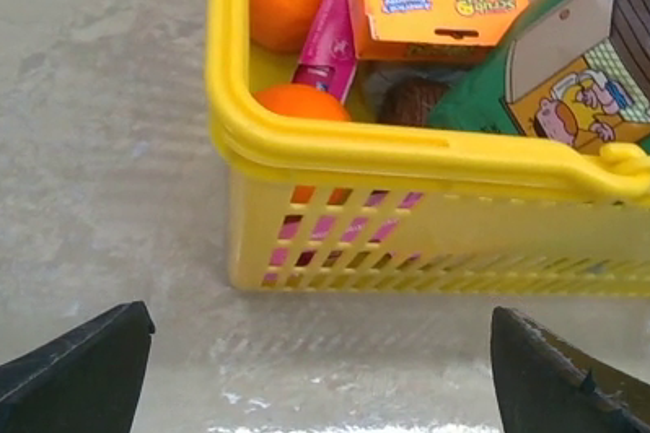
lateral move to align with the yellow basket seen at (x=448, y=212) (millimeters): right 50
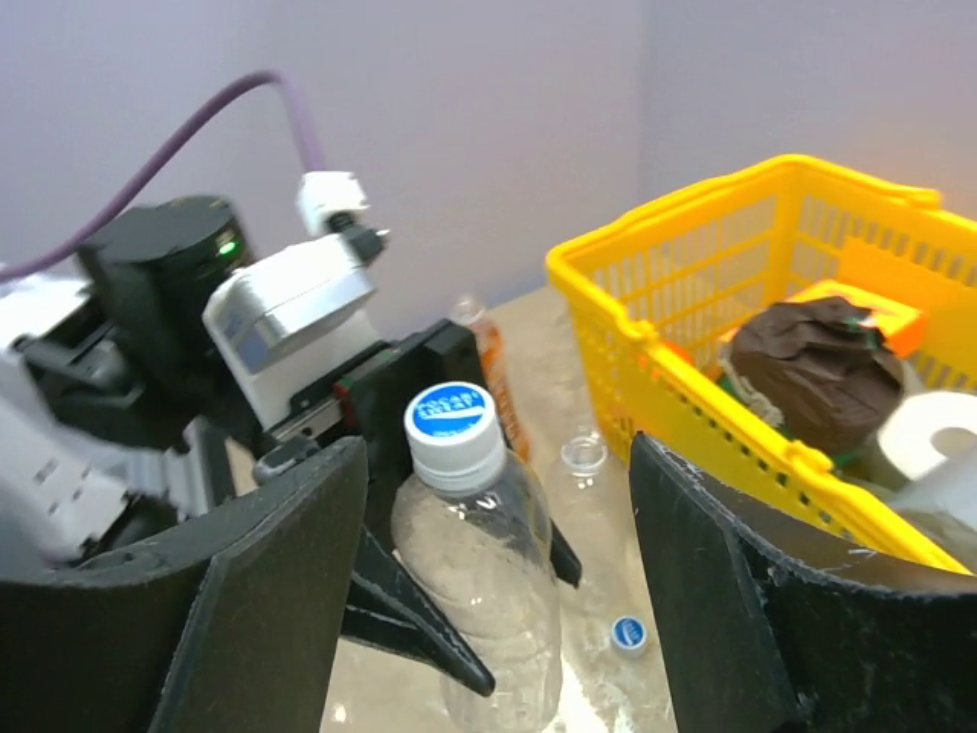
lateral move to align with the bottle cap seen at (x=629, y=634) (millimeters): right 110
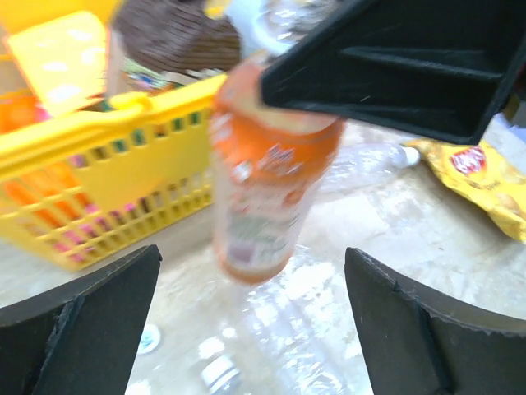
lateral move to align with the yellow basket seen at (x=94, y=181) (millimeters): left 134
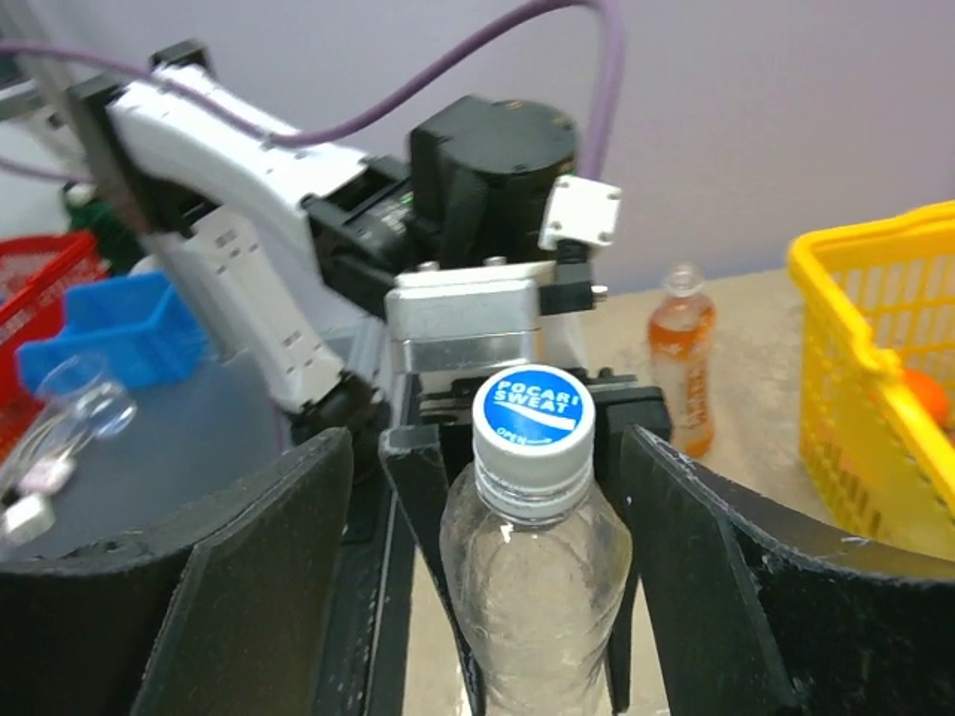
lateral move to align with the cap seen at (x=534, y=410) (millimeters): right 12
